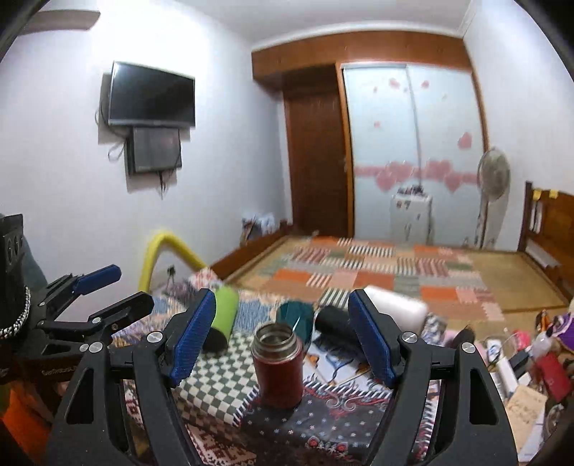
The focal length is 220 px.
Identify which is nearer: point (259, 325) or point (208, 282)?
point (259, 325)

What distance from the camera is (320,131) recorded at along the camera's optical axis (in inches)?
106.06

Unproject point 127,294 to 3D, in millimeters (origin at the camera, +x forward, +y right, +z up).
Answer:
(1133, -970, -361)

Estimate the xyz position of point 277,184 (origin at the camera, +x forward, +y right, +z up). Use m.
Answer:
(2.950, -0.043, 0.721)

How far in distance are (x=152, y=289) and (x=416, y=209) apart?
2129mm

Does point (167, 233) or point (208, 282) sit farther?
point (167, 233)

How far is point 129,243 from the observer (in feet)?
3.780

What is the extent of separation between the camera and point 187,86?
1297 mm

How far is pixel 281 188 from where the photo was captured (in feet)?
10.019

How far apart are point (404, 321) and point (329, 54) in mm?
2602

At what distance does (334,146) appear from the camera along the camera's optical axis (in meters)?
2.673

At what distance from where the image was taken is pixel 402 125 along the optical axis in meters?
1.760

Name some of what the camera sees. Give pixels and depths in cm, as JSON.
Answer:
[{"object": "red flask", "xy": [277, 365], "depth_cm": 21.4}]

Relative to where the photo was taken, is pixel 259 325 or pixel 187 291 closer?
pixel 259 325

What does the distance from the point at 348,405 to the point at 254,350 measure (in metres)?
0.164

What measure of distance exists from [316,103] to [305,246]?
7.238ft

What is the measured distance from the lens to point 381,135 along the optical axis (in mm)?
1896

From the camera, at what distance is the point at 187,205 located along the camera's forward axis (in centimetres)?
159.5
